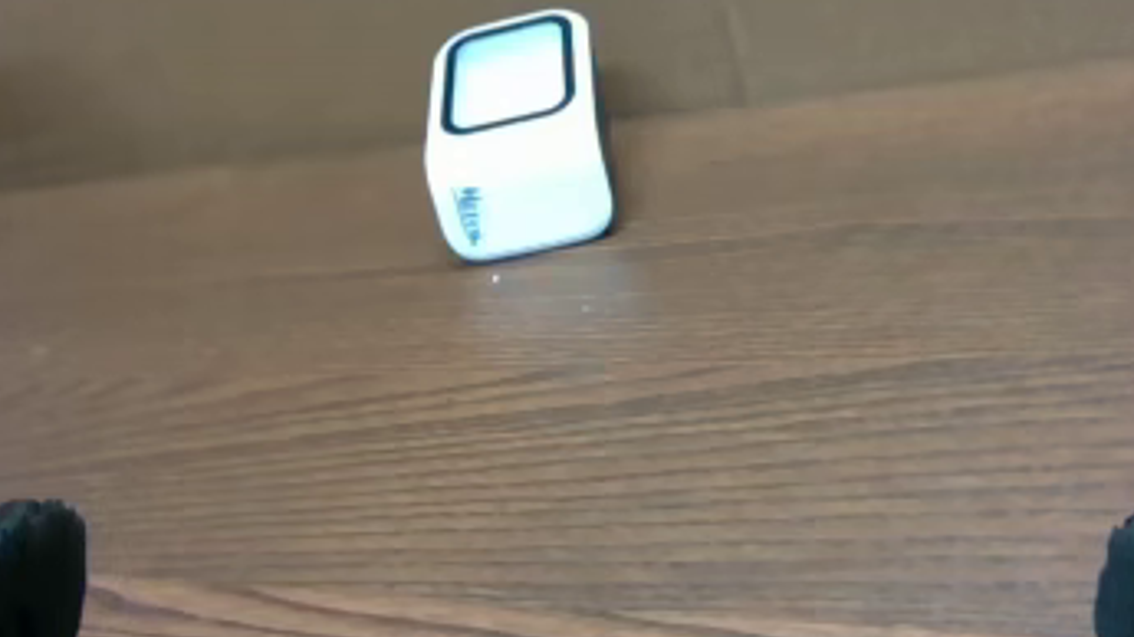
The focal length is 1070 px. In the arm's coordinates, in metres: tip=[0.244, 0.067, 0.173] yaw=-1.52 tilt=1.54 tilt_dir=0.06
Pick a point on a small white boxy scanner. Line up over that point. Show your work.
Small white boxy scanner: at (514, 155)
Spot straight below the gripper: below the image
Offset right in the image ~ -0.079 m
Offset up in the image ~ 0.409 m
Image right, in the arm's axes = (cos(yaw), sin(yaw)) = (cos(-1.52), sin(-1.52)) = (0.051, -0.999)
Image up, in the arm's axes = (-sin(yaw), cos(yaw)) = (0.999, 0.051)
Move = offset right * image right + offset up * image up = -0.079 * (0.051, -0.999) + 0.409 * (0.999, 0.051) = (0.405, 0.100) m
Goal = tip + move = (0.244, 0.067) + (0.405, 0.100) = (0.649, 0.167) m
Length of the move = sqrt(0.405**2 + 0.100**2) = 0.417 m
Already lined up (within 0.02 m)? 0.417 >= 0.02, so no
